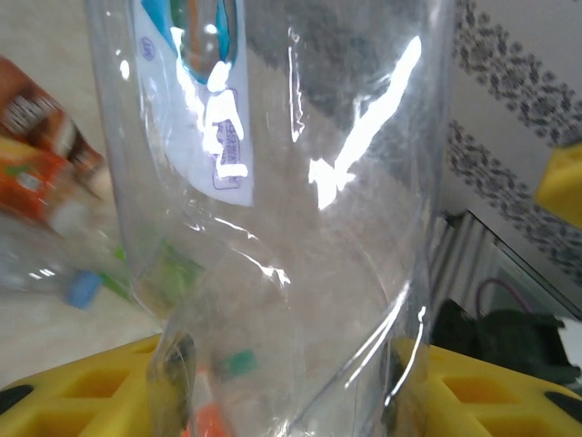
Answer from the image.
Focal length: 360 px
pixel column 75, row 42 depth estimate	46.2 centimetres
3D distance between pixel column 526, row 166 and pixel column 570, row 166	45.8 centimetres
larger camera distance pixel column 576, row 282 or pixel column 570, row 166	pixel column 576, row 282
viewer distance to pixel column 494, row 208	63.3 centimetres
